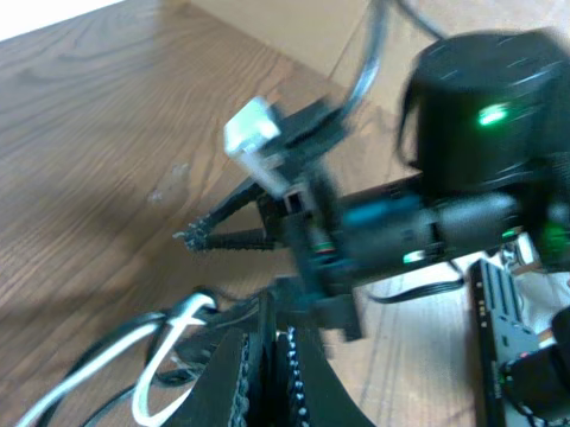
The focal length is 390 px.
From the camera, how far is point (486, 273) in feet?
1.818

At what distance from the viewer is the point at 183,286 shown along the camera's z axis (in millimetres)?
374

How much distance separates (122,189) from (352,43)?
58.1cm

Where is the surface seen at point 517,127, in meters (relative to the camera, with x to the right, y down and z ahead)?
(0.103, -0.038, 0.174)

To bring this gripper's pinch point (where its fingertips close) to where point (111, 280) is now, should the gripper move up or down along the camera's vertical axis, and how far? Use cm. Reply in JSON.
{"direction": "down", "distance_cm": 2.8}

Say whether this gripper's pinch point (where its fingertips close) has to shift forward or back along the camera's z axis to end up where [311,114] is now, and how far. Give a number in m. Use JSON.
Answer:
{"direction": "forward", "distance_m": 0.086}

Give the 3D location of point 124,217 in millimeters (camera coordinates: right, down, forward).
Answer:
(-169, 4, 397)

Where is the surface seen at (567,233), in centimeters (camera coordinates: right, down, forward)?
(14.3, 1.0, 19.9)

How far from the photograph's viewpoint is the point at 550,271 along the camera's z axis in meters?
0.213

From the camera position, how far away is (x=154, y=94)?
561mm

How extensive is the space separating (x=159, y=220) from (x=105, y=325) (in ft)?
0.428

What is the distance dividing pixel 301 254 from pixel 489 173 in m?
0.099

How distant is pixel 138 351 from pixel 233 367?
282 mm

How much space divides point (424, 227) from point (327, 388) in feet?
0.537

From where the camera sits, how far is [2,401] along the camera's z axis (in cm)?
25.8

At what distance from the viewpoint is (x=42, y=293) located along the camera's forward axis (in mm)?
314

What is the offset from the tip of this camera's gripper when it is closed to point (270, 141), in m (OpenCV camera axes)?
(-0.002, -0.066, 0.078)

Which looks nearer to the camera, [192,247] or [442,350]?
[192,247]

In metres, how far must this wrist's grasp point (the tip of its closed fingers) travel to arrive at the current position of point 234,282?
0.313

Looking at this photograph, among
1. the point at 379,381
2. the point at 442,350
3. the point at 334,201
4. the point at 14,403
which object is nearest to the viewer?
the point at 334,201

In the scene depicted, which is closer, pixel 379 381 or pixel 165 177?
pixel 379 381

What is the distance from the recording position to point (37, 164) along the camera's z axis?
15.61 inches

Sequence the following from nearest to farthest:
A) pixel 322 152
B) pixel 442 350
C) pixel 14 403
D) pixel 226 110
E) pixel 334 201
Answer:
pixel 322 152, pixel 334 201, pixel 14 403, pixel 442 350, pixel 226 110

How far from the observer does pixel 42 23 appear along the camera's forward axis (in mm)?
553

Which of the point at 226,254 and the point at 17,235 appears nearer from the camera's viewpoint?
the point at 17,235

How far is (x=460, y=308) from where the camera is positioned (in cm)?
51.8

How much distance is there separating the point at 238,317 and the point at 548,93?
0.564 ft
